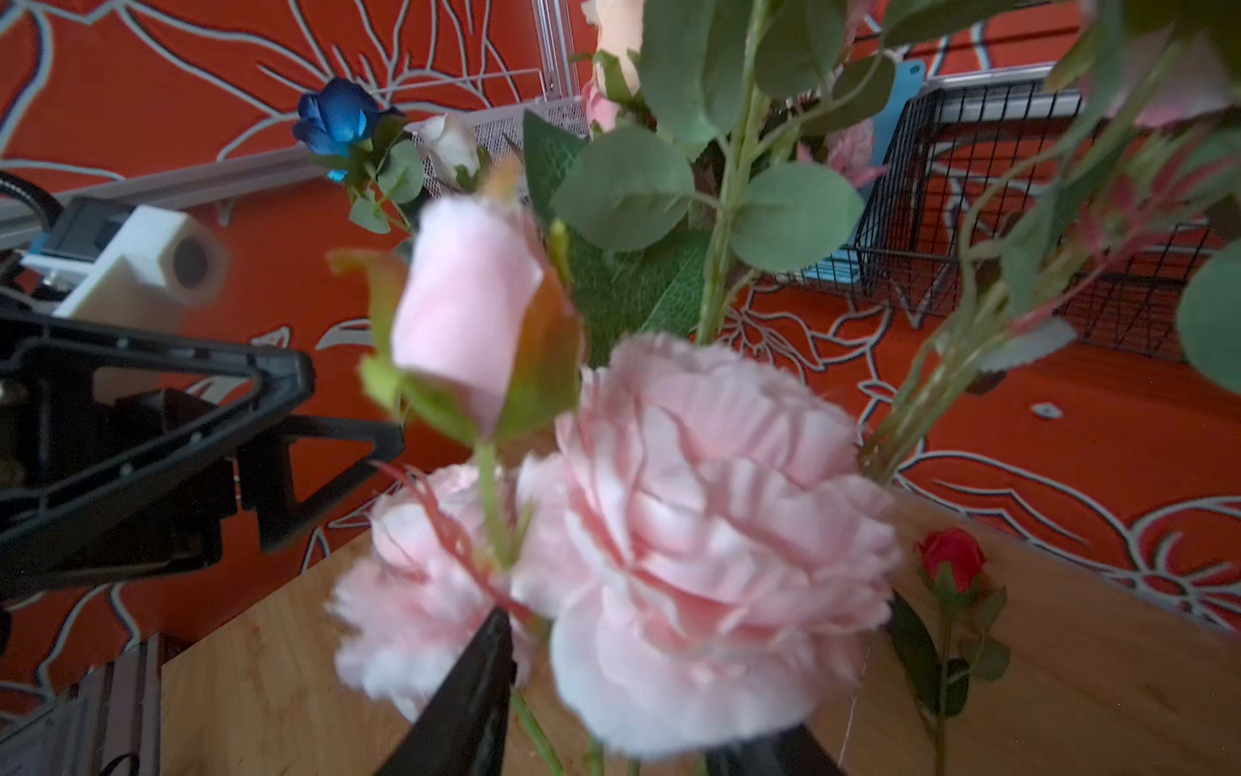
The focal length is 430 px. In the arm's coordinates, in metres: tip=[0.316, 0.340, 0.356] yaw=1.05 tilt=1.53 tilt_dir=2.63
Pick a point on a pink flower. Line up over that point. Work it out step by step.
Pink flower: at (403, 653)
Where the gripper would land: (601, 622)
Offset right in the picture ≈ -0.040 m
Offset up in the picture ≈ -0.006 m
Picture right, in the arm's axes = (cos(yaw), sin(yaw)) = (cos(1.05), sin(1.05)) = (0.498, 0.867)
Picture up, in the arm's axes = (-sin(yaw), cos(yaw)) = (-0.867, 0.498)
Move = offset right × picture right + offset up × picture up = -0.040 × (0.498, 0.867) + (-0.006) × (-0.867, 0.498) = (-0.015, -0.038) m
New position = tip + move = (0.316, 0.340) + (-0.015, -0.038) = (0.301, 0.302) m
Length of the move = √((-0.015)² + (-0.038)²) = 0.041 m
Already lined up (within 0.02 m)? 0.041 ≥ 0.02, so no
